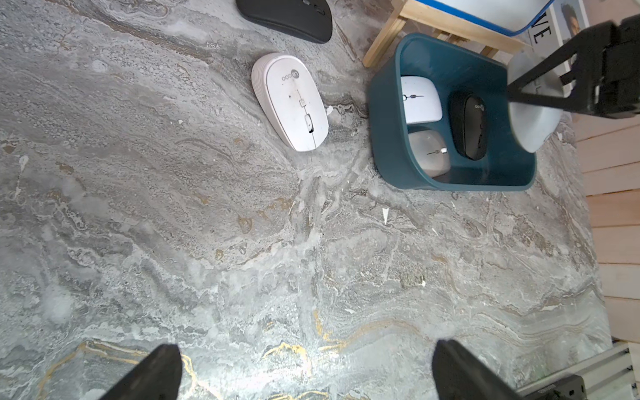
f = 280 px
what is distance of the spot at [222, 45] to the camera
It's roughly 0.264 m from the lens.
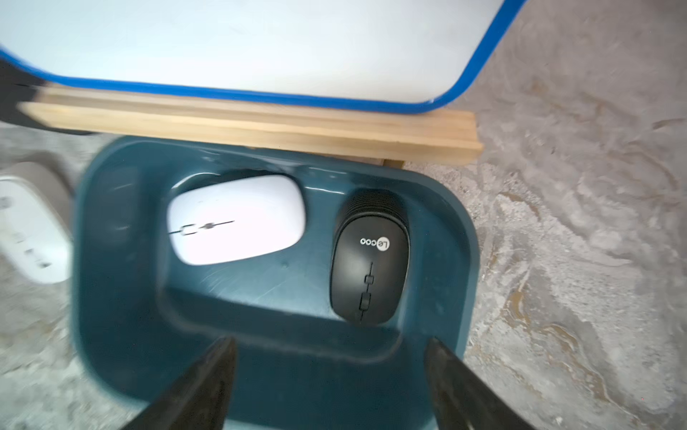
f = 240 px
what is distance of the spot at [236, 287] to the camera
It's roughly 0.213 m from the lens.
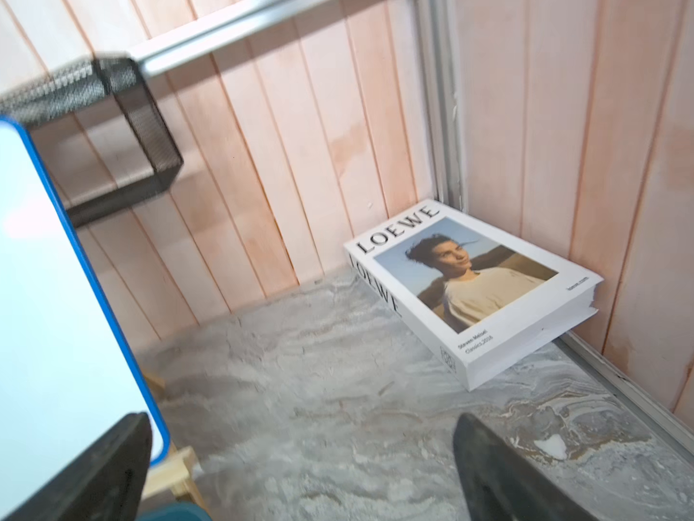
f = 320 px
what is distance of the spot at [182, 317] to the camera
It's roughly 0.541 m from the lens.
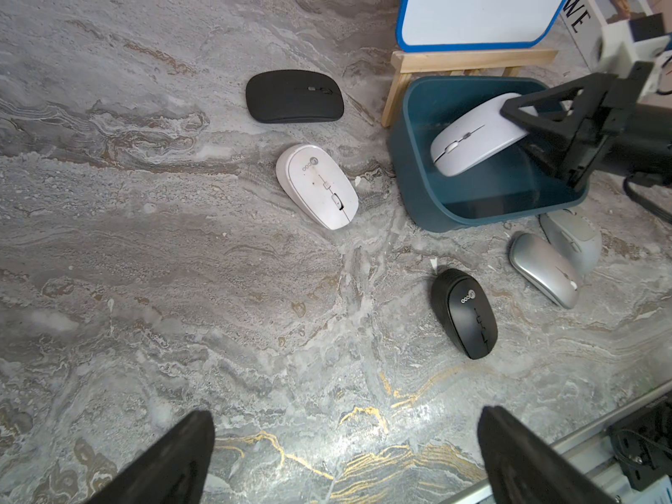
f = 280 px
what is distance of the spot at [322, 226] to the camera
It's roughly 0.304 m from the lens.
